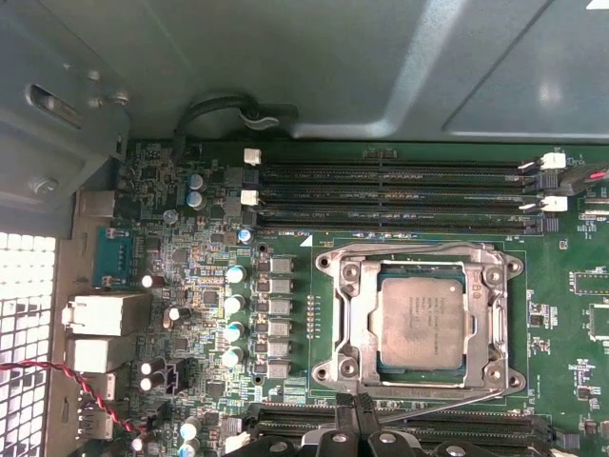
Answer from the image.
> The cpu: how wide in cm? No need to be exact.
4cm
> The cpu — depth in cm? No need to be exact.
18cm
> Looking at this photo, what's the depth of the green motherboard in cm? No need to be exact.
18cm
